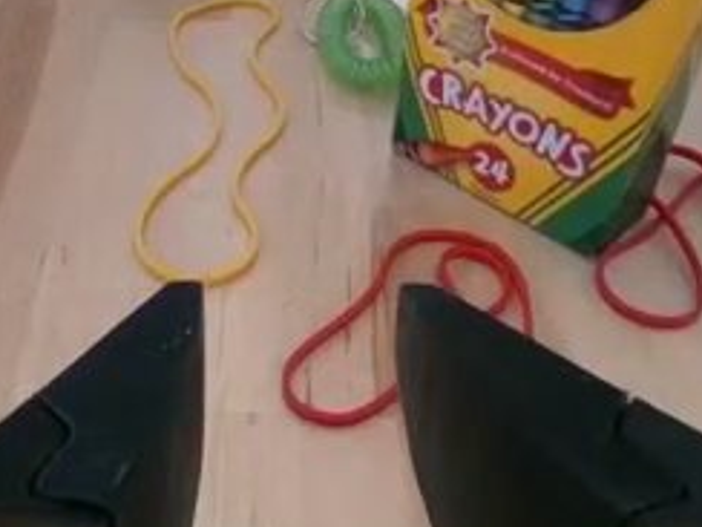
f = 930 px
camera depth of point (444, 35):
10.1 in
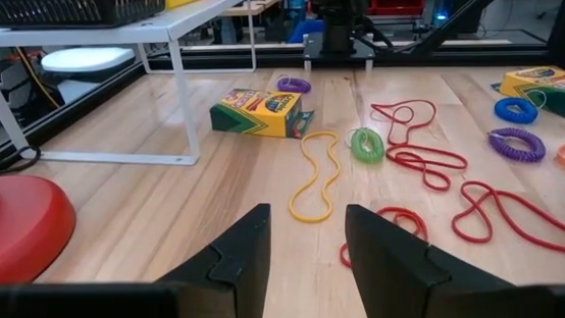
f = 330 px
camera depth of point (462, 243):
9.3 in
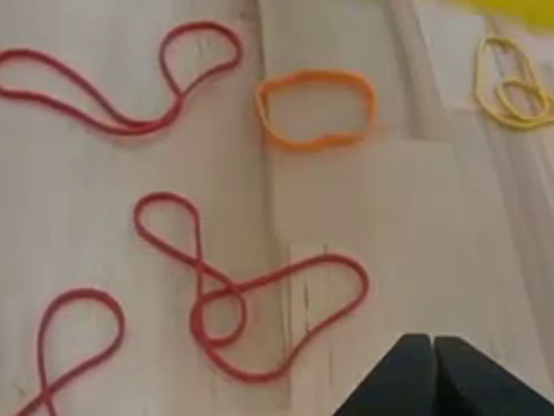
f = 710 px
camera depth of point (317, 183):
12.6 in
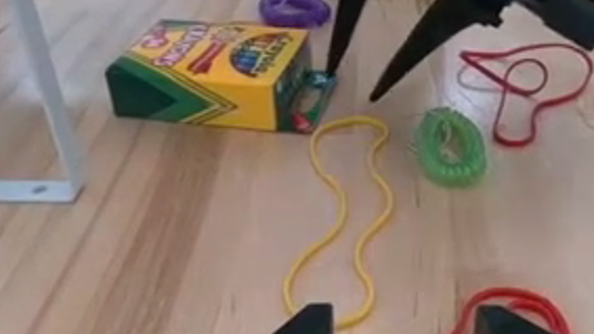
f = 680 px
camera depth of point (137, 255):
11.6 in
